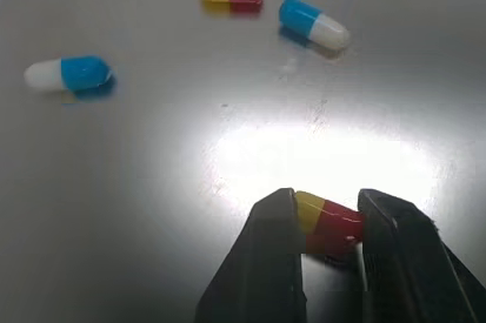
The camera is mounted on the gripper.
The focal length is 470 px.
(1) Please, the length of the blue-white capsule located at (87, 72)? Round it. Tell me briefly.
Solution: close to 2 cm
